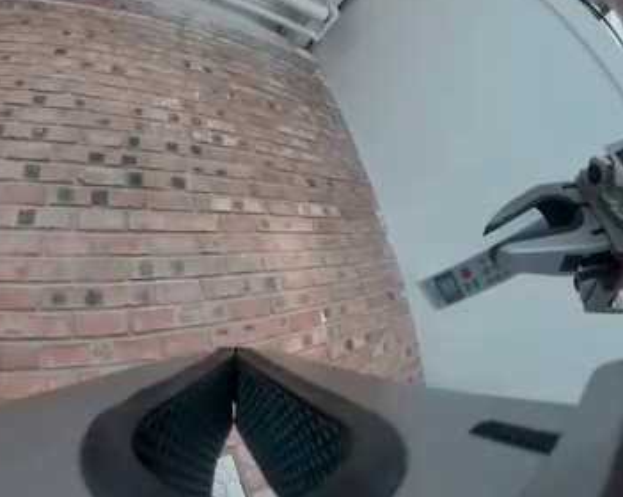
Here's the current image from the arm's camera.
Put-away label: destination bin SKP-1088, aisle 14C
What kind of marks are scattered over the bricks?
Dark, roughly square spots are scattered across the bricks.
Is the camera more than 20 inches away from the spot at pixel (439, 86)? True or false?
true
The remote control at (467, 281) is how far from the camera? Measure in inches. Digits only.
10.6
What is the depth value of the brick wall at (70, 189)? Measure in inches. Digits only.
17.3
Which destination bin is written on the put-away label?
The label gives the destination bin as SKP-1088.
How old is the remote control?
The photo doesn't show how old it is, so I can't tell.
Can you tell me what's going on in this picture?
A wrist or gripper camera looks toward a brick wall beside a plain pale surface, with another gripper at the right holding a small handheld device and dark-padded fingers at the bottom.
